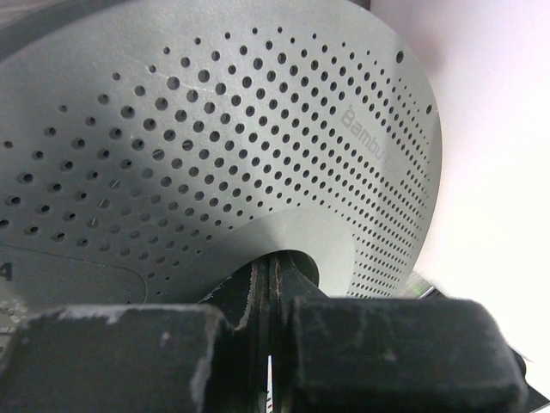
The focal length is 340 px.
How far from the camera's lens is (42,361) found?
31 millimetres

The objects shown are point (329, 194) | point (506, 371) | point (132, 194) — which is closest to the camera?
point (506, 371)

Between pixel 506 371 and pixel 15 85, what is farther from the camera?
pixel 15 85

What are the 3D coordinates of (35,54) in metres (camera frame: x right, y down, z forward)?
(-0.046, -0.029, 0.064)

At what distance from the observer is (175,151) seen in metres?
0.086

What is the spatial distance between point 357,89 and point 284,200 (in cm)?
4.3

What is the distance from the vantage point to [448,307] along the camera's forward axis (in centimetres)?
3.4

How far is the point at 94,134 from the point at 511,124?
17.0 cm

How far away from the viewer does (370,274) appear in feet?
0.514

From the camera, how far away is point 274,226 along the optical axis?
111mm

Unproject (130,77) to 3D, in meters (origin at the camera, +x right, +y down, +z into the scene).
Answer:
(-0.032, -0.029, 0.074)

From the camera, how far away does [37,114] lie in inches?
2.67

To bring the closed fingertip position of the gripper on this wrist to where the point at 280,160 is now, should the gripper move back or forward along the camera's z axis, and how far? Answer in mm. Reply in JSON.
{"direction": "back", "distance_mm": 47}

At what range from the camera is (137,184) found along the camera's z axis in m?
0.085

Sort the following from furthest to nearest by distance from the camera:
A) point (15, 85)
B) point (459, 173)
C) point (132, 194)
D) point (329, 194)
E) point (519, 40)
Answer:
point (459, 173) > point (519, 40) > point (329, 194) > point (132, 194) > point (15, 85)

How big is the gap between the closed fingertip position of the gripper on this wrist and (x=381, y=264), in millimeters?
54

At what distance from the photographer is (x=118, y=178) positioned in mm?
82

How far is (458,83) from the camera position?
17.0 centimetres

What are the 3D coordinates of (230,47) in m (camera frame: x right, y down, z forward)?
(-0.011, -0.039, 0.082)

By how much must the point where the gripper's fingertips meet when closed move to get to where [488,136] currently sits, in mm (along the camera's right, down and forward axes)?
(108, -54, 16)

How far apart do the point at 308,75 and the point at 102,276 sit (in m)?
0.080

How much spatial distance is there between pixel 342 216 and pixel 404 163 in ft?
0.121

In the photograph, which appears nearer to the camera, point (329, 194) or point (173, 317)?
point (173, 317)

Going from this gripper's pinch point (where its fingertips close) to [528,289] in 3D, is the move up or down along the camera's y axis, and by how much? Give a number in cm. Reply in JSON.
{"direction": "down", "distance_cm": 2.5}

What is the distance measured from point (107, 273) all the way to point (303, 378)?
0.076 m

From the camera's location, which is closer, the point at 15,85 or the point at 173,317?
the point at 173,317

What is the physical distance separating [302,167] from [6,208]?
7.7 centimetres
